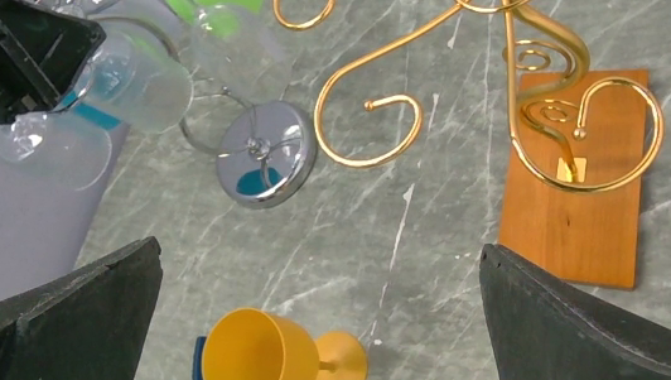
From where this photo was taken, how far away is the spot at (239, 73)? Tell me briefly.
0.504 m, roughly.
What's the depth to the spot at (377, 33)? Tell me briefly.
Looks like 0.712 m.
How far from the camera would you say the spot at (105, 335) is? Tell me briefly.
Depth: 0.115 m.
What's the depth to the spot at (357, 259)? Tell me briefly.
I'd estimate 0.617 m.
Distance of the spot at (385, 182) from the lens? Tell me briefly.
0.634 m.
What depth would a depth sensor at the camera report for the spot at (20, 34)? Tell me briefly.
0.328 m or so.
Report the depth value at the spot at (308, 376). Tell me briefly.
About 0.471 m from the camera.
